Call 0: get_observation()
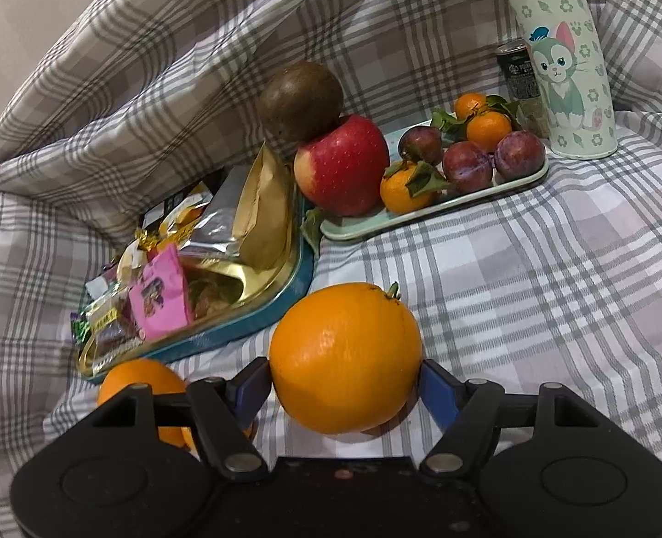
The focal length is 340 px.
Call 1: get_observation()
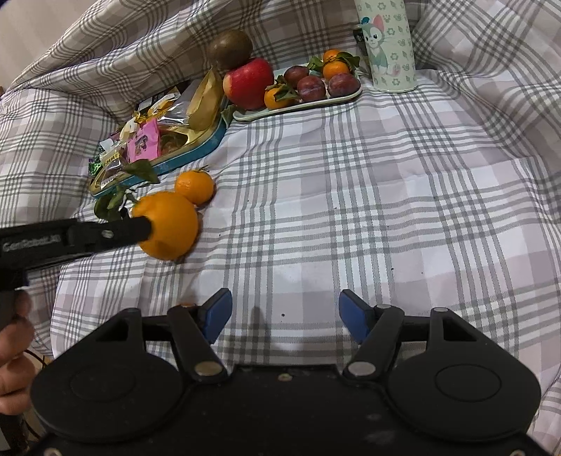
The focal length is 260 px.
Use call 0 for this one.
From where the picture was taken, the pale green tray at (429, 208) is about twenty-three centimetres away.
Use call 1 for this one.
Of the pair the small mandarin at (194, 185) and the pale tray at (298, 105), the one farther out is the pale tray.
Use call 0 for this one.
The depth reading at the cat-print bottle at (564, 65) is seventeen centimetres.
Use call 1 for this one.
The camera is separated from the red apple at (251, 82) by thirty-one centimetres.
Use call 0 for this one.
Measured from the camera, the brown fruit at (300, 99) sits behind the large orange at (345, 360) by ten centimetres.
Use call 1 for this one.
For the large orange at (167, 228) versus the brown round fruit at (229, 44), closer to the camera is the large orange.
